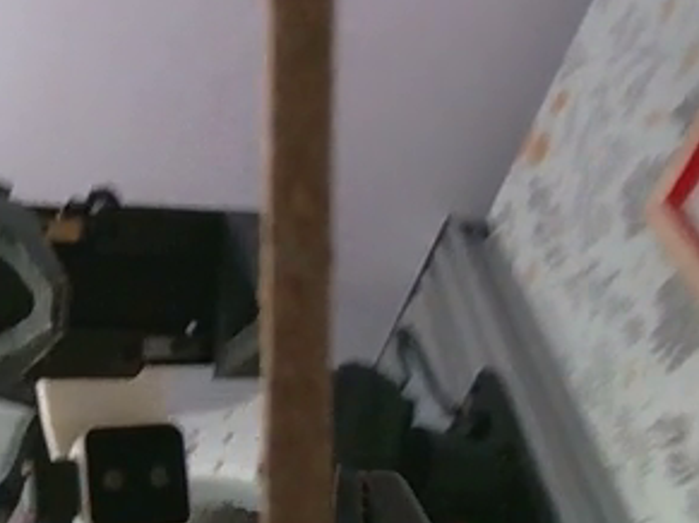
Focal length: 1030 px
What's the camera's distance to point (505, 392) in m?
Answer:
0.701 meters
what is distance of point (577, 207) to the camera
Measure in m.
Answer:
0.700 meters
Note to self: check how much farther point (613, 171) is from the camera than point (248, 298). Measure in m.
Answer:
0.279 meters
